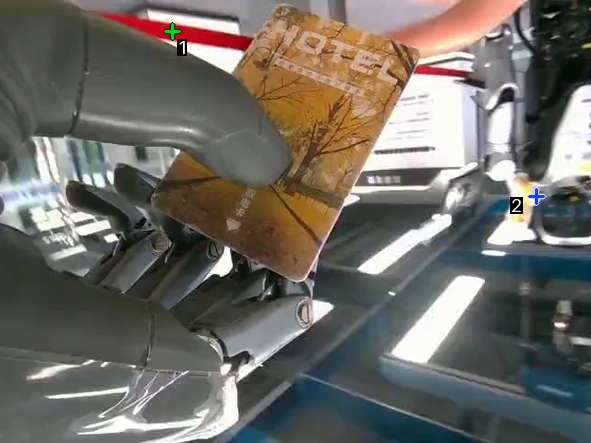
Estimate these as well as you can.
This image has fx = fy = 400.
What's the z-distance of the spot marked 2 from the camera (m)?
1.81 m

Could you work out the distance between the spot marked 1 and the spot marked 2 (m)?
1.64 m

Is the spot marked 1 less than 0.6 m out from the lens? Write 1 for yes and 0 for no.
0

